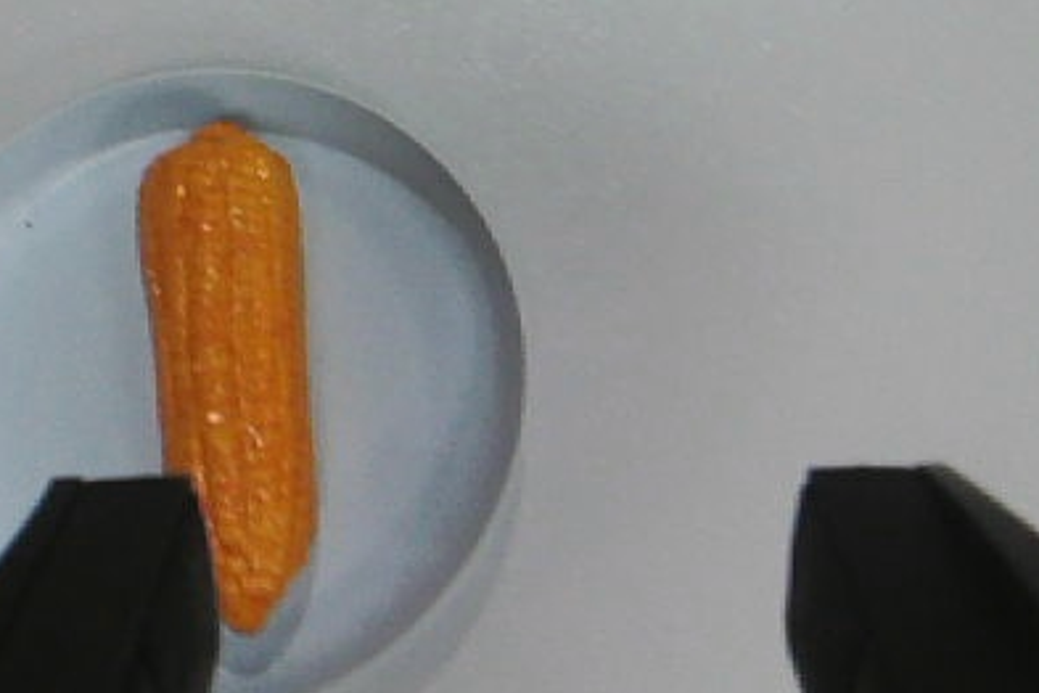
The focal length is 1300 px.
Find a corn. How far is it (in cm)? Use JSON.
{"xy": [228, 361], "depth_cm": 34.0}
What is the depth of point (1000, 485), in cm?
36.9
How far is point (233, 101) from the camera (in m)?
0.386
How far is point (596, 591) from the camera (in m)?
0.362
